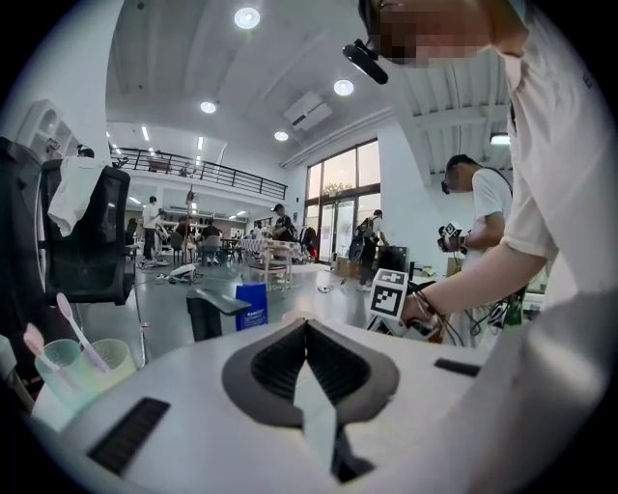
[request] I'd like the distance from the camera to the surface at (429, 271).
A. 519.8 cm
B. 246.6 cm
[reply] B
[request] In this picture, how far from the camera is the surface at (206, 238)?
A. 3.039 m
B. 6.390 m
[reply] A
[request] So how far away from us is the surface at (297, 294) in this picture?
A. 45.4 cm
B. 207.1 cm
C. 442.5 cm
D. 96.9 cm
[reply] B
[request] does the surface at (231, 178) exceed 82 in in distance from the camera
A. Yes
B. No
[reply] A
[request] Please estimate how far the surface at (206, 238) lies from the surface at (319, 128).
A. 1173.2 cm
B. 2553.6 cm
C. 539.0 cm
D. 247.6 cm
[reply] C
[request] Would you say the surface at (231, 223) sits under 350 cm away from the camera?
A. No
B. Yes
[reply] A
